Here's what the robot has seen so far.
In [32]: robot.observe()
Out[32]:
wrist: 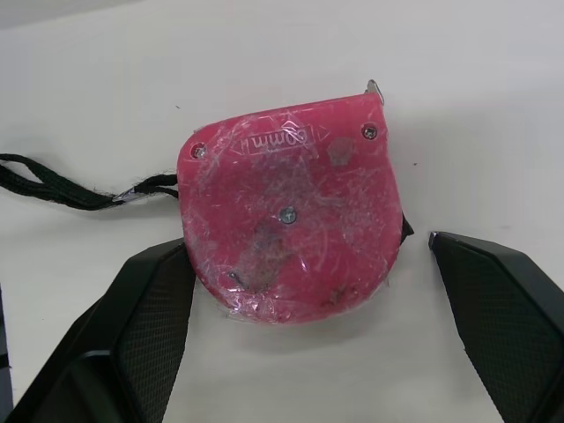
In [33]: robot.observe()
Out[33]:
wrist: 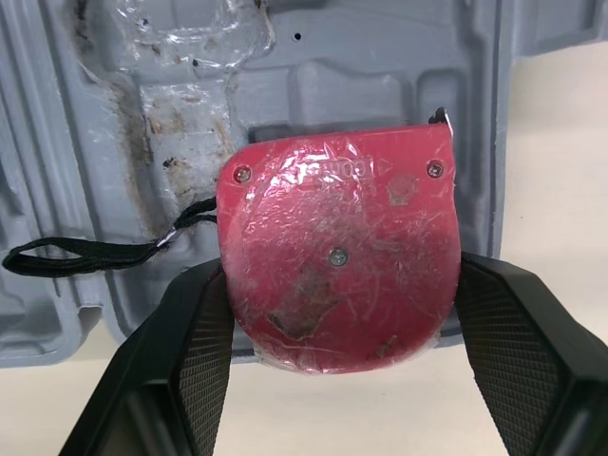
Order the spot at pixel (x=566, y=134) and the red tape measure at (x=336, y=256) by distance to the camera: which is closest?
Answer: The red tape measure at (x=336, y=256)
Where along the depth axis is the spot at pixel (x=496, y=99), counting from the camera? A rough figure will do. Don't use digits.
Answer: Ten centimetres
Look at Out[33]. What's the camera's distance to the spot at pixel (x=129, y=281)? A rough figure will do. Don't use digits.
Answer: Twelve centimetres
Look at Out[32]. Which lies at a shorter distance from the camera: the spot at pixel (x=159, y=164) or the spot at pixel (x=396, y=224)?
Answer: The spot at pixel (x=396, y=224)
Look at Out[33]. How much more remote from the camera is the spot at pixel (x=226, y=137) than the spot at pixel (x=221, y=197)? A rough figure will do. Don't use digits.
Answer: Three centimetres
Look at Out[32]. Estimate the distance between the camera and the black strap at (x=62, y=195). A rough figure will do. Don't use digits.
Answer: Eleven centimetres
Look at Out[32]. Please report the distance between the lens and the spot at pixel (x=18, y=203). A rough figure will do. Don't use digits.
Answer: Eleven centimetres
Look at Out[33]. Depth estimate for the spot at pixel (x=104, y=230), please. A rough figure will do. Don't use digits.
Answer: Eleven centimetres
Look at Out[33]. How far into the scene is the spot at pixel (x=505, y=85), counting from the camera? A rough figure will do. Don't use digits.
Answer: Ten centimetres
